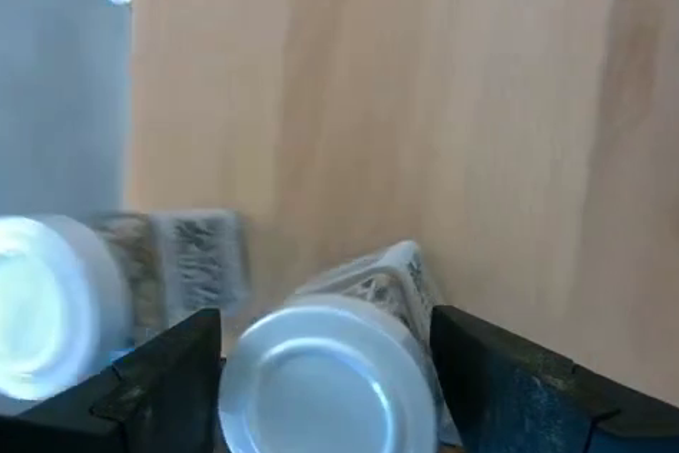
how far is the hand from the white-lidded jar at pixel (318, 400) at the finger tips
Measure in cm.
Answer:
Approx. 2.6 cm.
